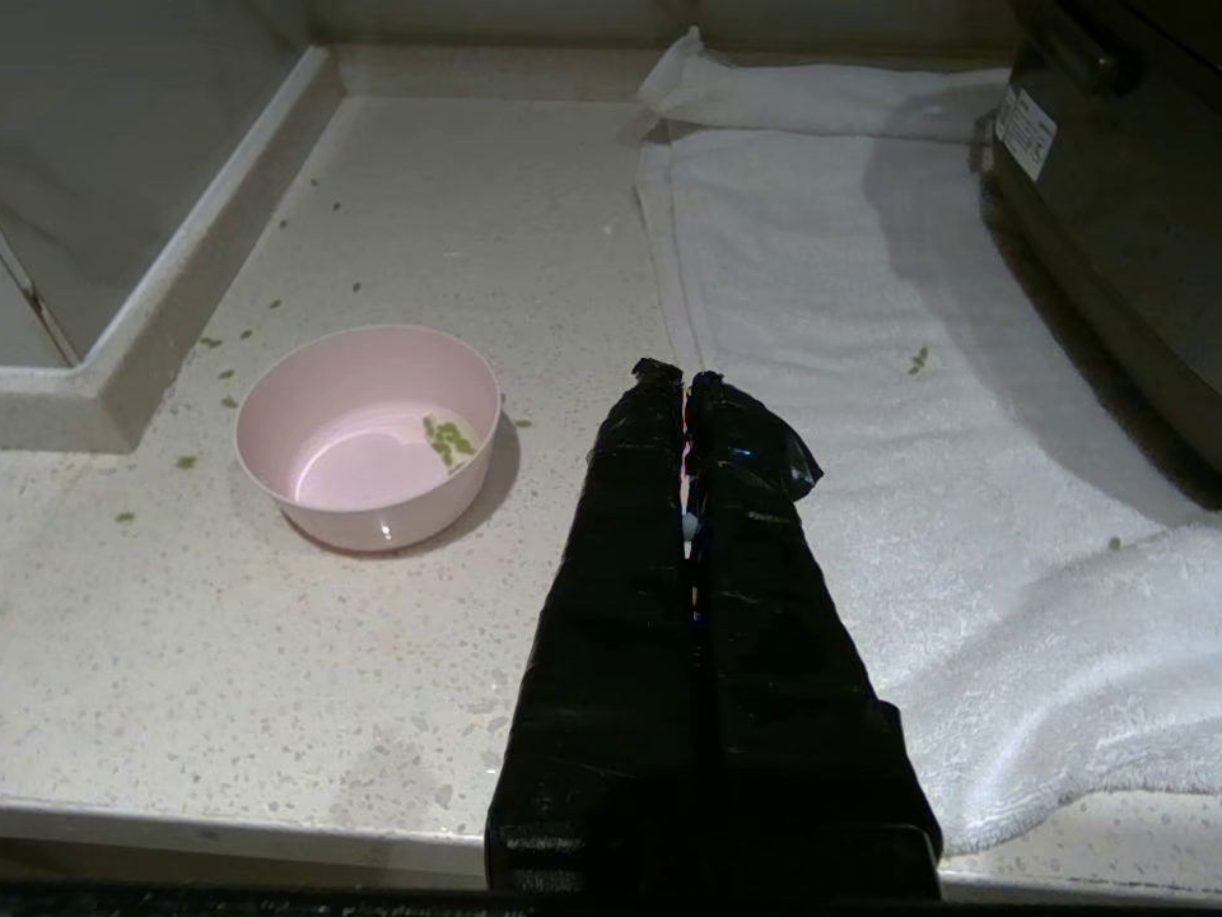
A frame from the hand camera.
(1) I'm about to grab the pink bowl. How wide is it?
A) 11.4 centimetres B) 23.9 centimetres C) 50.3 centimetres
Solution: A
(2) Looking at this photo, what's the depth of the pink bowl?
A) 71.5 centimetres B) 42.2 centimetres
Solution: B
